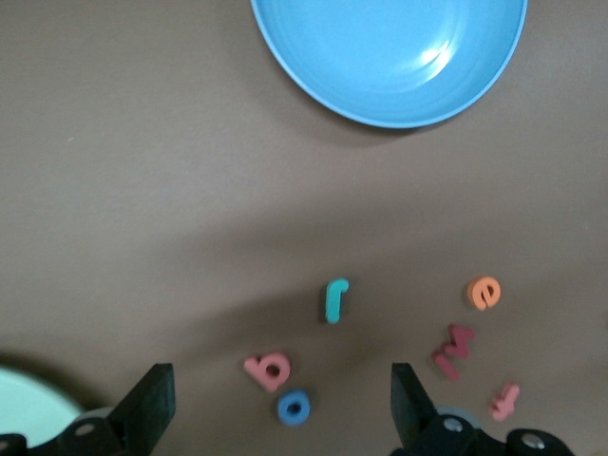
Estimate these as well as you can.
depth from camera for point x=383, y=165
Answer in m. Roughly is fine. Reply in plain English.
Answer: I'd say 0.29 m.
depth from camera for point x=316, y=189
Answer in m. Roughly is fine. Reply in plain English.
Answer: I'd say 0.28 m.
depth from camera for point x=525, y=201
Answer in m. Roughly is fine. Reply in plain English.
Answer: I'd say 0.31 m.
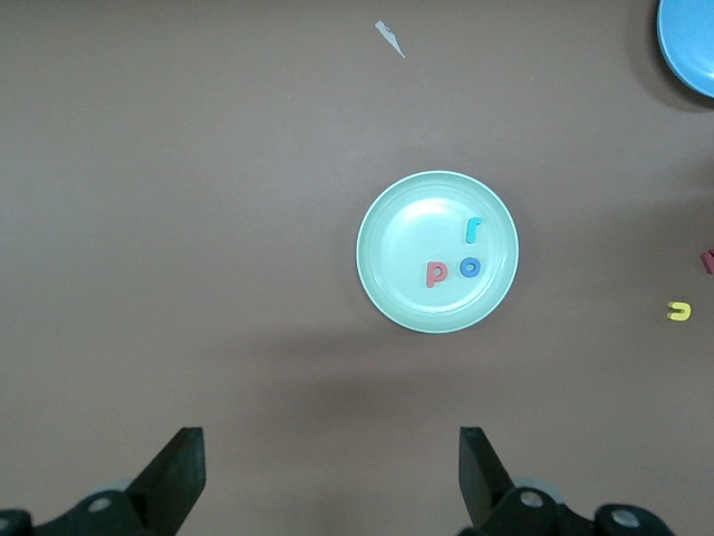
depth from camera for point x=428, y=466
Answer in m. Roughly is fine. Reply in plain English.
Answer: I'd say 0.58 m.
depth from camera for point x=192, y=346
Answer in m. Roughly is fine. Reply in plain English.
Answer: I'd say 0.57 m.
depth from camera for point x=248, y=65
Answer in m. Roughly is fine. Reply in plain English.
Answer: I'd say 0.53 m.
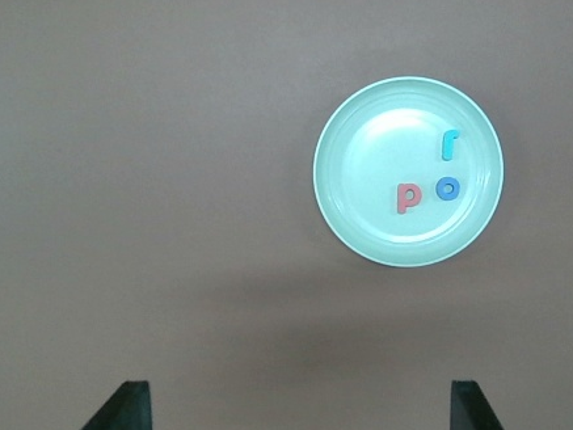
depth from camera for point x=237, y=332
Answer in m. Roughly is fine. Reply in plain English.
Answer: I'd say 0.58 m.
depth from camera for point x=523, y=407
Answer in m. Roughly is fine. Reply in plain English.
Answer: I'd say 0.56 m.
depth from camera for point x=496, y=168
Answer in m. Roughly is fine. Reply in plain English.
Answer: I'd say 0.51 m.
